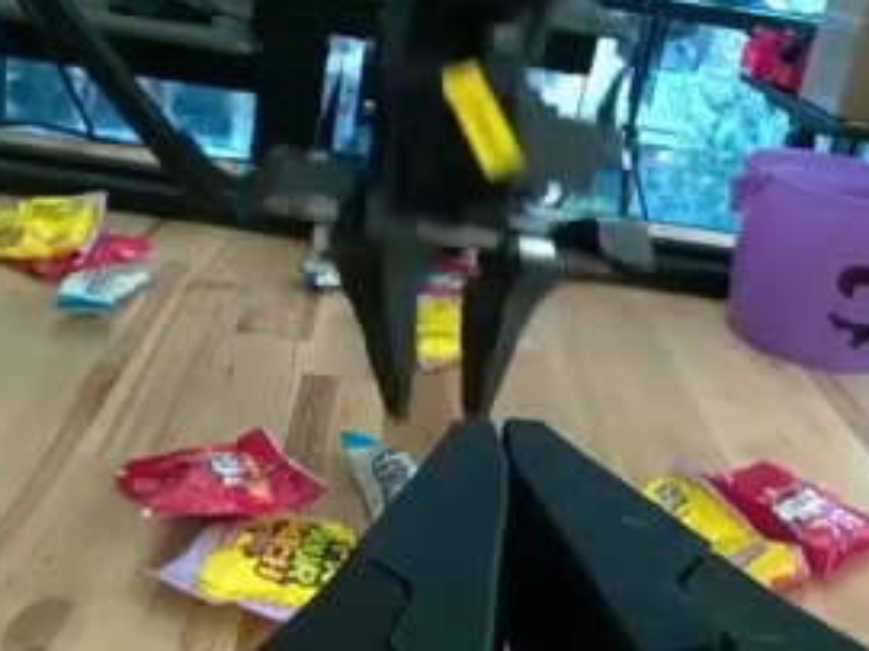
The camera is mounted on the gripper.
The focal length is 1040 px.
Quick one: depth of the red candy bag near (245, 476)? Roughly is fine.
41 cm
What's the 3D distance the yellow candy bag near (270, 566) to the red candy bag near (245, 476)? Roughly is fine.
5 cm
